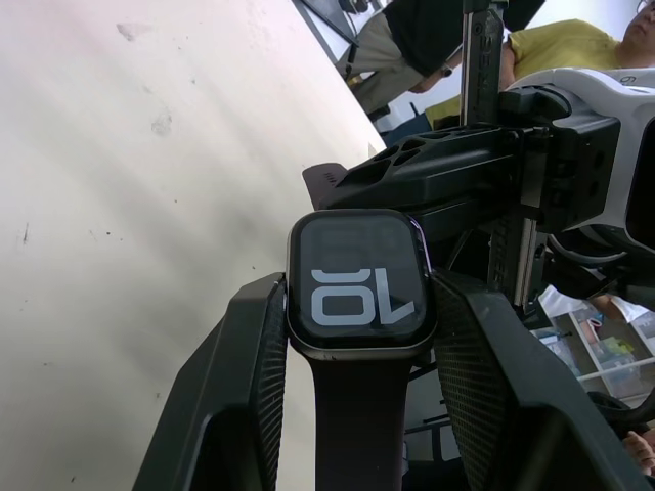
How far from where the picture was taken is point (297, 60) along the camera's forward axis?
1.400 ft

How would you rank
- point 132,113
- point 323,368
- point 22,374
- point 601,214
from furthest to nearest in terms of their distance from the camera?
1. point 132,113
2. point 601,214
3. point 22,374
4. point 323,368

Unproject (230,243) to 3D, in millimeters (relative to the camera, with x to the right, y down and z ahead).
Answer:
(-47, -2, 204)

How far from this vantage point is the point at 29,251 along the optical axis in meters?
0.123

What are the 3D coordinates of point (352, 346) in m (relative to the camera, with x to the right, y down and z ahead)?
(0.006, 0.021, 0.084)

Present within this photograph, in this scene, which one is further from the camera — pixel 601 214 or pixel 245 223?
pixel 245 223

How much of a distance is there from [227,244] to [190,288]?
38 millimetres

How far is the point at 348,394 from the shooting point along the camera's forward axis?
0.088 meters

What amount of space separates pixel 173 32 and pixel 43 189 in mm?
157

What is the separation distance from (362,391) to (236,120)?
218 millimetres

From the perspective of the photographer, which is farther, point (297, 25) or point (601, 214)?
point (297, 25)

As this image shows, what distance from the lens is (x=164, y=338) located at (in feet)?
0.486

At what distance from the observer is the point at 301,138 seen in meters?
0.345

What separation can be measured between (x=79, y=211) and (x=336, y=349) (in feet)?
0.366

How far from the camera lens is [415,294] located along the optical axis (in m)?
0.090

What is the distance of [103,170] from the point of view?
6.24 inches

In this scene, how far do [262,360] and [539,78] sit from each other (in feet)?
0.471

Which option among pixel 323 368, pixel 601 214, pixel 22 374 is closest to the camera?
pixel 323 368

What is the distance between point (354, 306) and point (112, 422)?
3.42 inches

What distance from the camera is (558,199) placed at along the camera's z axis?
0.124 m

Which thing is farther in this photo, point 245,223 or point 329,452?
point 245,223

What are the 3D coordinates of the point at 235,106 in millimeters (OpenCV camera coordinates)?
(-59, -94, 271)

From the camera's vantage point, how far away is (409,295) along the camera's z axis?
0.295ft
